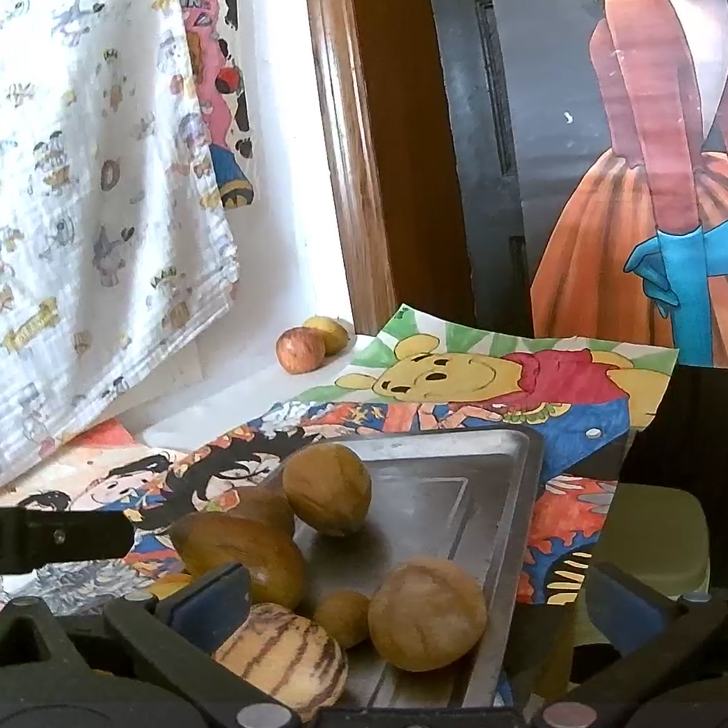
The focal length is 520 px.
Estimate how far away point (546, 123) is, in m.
0.67
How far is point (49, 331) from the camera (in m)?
0.41
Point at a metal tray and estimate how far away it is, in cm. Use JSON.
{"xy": [456, 494], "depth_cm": 32.9}
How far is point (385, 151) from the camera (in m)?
0.63
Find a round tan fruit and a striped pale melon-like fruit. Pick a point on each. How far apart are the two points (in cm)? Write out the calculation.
Round tan fruit: pixel (429, 607), depth ≈ 19.3 cm
Striped pale melon-like fruit: pixel (278, 651), depth ≈ 17.4 cm
Difference in the image plane ≈ 5.7 cm
Depth difference = 19.3 - 17.4 = 1.9 cm
Distance = √(difference in the image plane² + depth difference²) = √(5.7² + 1.9²) = 6.0 cm
